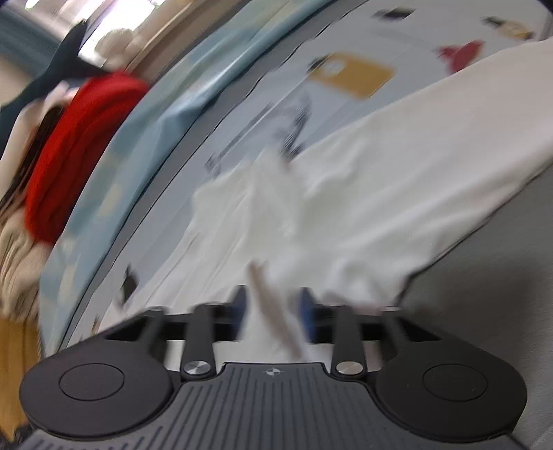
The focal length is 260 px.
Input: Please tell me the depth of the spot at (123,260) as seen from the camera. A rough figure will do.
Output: approximately 42 centimeters
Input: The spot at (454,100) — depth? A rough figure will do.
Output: approximately 18 centimeters
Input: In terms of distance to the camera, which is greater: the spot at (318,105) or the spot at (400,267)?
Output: the spot at (318,105)
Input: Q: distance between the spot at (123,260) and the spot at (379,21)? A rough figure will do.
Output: approximately 59 centimeters
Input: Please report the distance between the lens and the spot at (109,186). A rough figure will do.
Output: approximately 54 centimeters
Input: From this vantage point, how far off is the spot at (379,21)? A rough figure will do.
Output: approximately 27 centimeters
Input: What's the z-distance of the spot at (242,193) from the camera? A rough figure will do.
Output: approximately 29 centimeters
